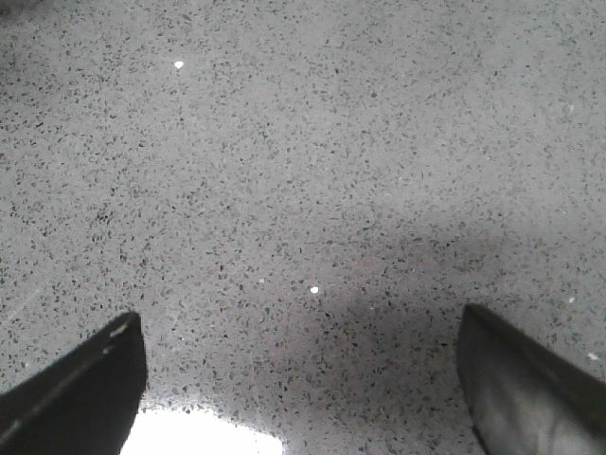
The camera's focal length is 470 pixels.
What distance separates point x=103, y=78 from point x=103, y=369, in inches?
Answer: 9.2
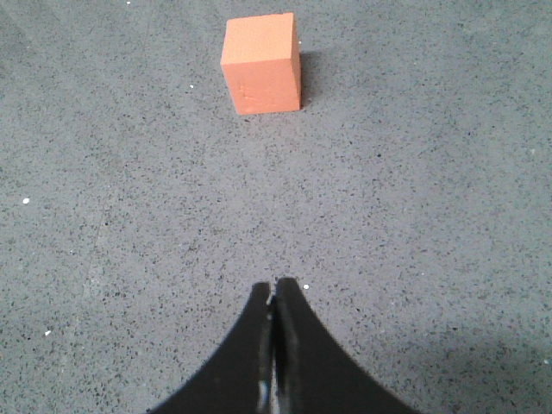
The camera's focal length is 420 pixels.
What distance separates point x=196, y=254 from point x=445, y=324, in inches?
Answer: 7.3
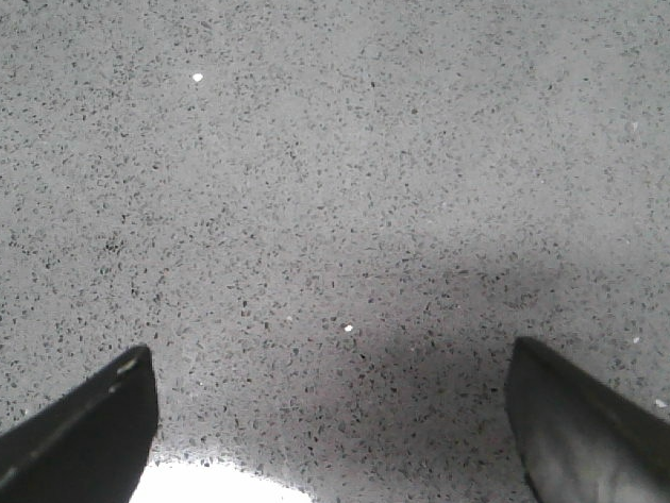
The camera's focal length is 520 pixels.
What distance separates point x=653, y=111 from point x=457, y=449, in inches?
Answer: 8.0
